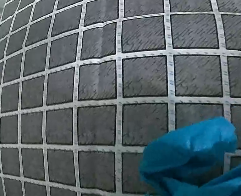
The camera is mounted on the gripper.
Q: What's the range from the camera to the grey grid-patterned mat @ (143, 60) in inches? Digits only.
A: 6.2
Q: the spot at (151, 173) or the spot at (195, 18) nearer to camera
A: spot at (151, 173)
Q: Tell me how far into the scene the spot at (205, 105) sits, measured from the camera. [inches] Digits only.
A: 5.3
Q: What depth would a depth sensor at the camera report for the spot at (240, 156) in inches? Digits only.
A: 4.6
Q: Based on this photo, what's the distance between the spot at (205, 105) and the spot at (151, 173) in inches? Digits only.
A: 2.7
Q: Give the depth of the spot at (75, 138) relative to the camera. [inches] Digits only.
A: 6.7
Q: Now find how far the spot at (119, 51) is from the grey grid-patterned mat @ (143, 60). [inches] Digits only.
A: 0.9
